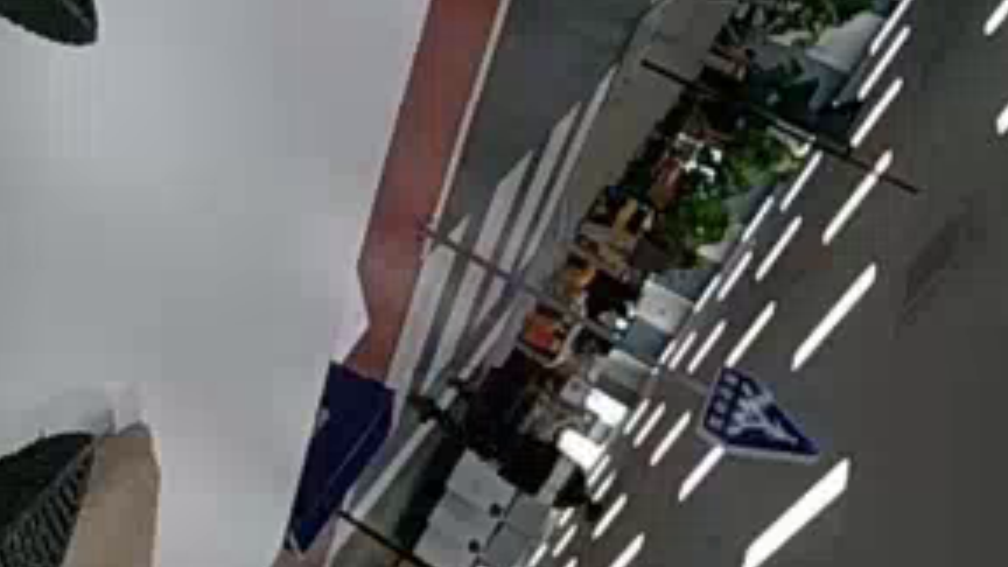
Okay, and how long is the blue sign at pixel (747,425)? Measure in m. Leave out the unit.
Answer: 0.50
